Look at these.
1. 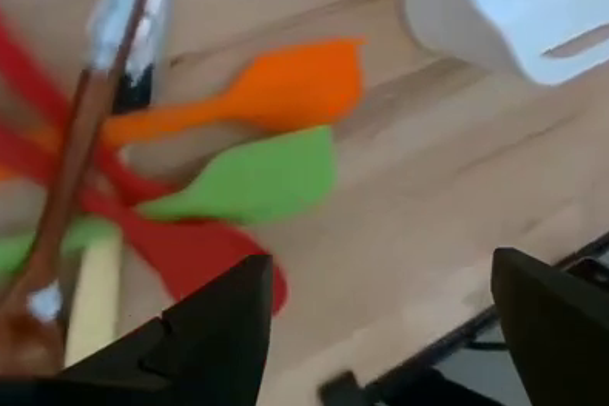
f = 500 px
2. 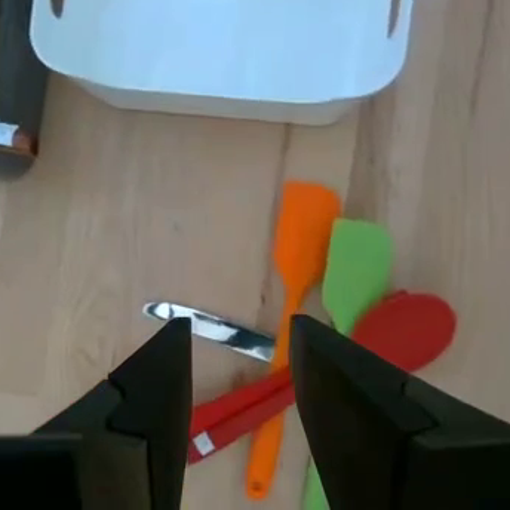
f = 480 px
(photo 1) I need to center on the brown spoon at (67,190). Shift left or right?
I'm going with left.
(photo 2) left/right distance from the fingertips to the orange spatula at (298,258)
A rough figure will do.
Approximately 6 cm to the right.
